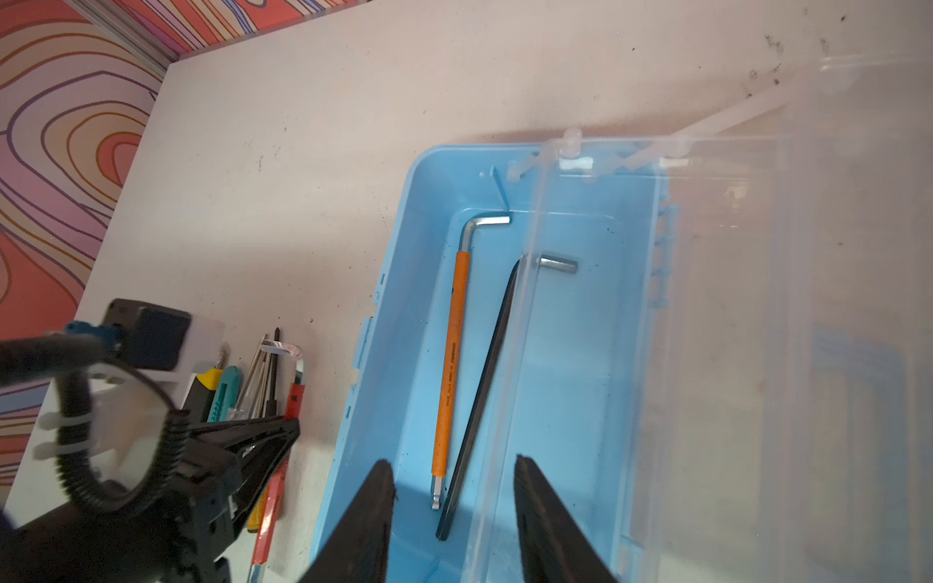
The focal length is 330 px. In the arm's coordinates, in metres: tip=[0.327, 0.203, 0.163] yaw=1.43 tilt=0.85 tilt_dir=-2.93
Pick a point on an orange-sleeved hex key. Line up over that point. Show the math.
Orange-sleeved hex key: at (490, 217)
Spot straight below the gripper: (522, 433)
Error right in the image ≈ -0.013 m
Error up in the image ≈ 0.158 m
Image right, in the arm's axes = (cos(yaw), sin(yaw)) = (cos(1.43), sin(1.43)) = (0.140, 0.990)
Image up, in the arm's axes = (-sin(yaw), cos(yaw)) = (-0.990, 0.140)
Move = error right · image right + error up · image up = -0.013 · (0.140, 0.990) + 0.158 · (-0.990, 0.140) = (-0.158, 0.009) m
New position = tip + move = (0.327, 0.203) + (-0.158, 0.009) = (0.169, 0.212) m
Distance to move = √((-0.158)² + 0.009²) = 0.158 m
Lined up already (within 0.02 m)? 0.158 ≥ 0.02, so no
